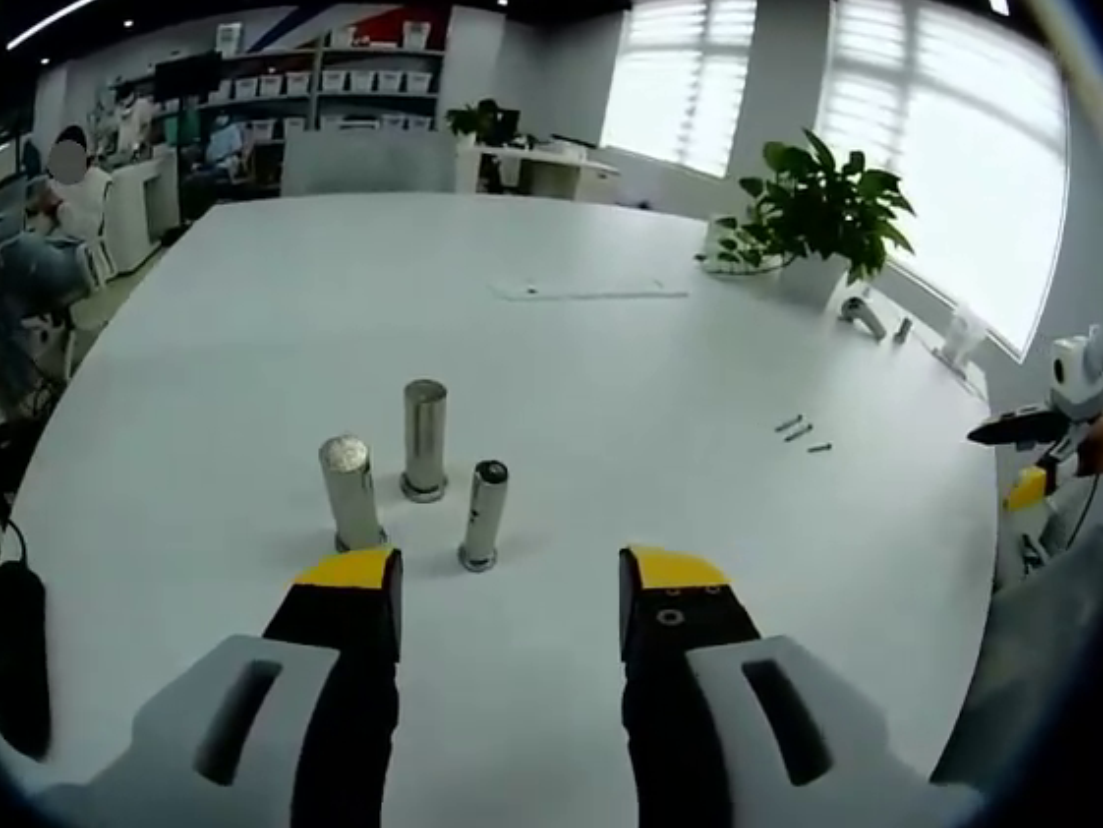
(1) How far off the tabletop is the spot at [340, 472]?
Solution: 0.062 metres.
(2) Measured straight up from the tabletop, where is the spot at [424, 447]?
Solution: 0.035 metres.
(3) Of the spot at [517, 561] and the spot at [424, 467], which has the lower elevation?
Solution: The spot at [517, 561].
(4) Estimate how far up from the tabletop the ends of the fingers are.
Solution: 0.067 metres.
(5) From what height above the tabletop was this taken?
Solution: 0.179 metres.
